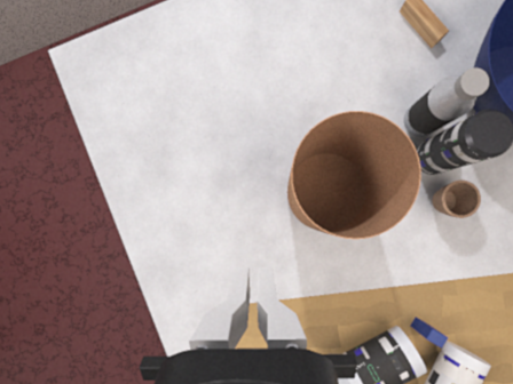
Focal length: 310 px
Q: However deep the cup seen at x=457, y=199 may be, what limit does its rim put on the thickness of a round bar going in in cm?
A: 4.5
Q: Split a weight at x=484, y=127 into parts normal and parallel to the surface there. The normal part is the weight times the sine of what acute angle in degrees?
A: 90
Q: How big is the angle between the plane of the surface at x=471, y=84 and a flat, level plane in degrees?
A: 0
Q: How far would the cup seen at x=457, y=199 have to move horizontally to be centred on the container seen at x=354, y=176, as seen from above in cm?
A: 17.7
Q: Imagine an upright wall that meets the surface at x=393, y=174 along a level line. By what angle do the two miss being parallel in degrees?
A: 0
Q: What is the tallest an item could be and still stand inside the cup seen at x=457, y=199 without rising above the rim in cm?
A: 4.1
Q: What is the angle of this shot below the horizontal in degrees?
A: 83
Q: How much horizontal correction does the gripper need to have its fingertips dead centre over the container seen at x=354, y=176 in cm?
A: 11.3
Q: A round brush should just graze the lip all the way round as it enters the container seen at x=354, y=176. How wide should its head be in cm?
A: 11.7
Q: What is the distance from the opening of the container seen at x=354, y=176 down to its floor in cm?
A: 17.6
